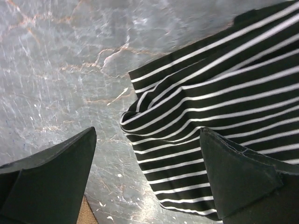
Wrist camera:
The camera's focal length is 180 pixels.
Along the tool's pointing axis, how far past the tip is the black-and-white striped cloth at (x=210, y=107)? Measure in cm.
0.7 centimeters
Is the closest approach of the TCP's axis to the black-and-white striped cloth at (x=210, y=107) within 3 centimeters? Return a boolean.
False
